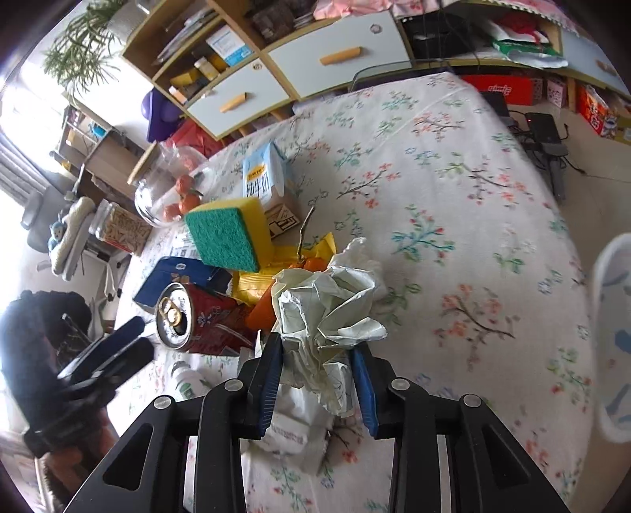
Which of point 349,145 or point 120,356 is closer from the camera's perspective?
point 120,356

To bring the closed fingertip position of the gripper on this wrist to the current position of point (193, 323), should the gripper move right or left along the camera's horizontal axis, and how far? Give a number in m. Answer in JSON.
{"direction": "left", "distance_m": 0.080}

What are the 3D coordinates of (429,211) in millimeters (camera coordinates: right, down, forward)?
(88, -52, 172)

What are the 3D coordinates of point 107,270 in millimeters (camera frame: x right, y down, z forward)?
(-1584, -53, 1336)

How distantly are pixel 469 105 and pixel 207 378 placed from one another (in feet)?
1.363

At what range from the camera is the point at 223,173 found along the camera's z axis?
350mm

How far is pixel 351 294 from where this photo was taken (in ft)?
0.417

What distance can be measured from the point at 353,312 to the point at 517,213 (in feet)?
0.486

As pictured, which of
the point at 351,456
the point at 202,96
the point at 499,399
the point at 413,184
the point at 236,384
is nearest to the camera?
the point at 236,384

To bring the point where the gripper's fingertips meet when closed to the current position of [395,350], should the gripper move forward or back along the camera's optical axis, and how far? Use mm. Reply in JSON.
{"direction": "forward", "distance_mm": 20}

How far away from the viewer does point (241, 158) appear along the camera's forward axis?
1.124 feet

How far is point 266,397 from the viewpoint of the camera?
0.080 metres

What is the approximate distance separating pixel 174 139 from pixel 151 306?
965 mm

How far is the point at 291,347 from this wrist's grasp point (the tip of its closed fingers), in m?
0.016

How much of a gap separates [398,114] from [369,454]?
328 mm

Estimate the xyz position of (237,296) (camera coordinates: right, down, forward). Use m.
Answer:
(-0.076, 0.018, 0.225)

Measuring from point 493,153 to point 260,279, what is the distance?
9.58 inches

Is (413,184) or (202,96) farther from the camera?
(202,96)

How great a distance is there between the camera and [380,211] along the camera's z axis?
19.3cm

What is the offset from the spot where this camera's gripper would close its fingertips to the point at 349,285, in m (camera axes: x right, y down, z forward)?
(0.016, -0.033, 0.002)

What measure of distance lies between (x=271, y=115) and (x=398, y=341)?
35.09 inches

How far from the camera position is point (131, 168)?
113.0cm

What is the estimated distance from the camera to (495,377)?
110 mm

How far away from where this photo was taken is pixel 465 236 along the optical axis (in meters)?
0.151

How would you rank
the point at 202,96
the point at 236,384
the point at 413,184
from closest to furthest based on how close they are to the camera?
the point at 236,384 < the point at 413,184 < the point at 202,96

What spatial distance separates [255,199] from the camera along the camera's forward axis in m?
0.183

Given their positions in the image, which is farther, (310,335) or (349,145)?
(349,145)
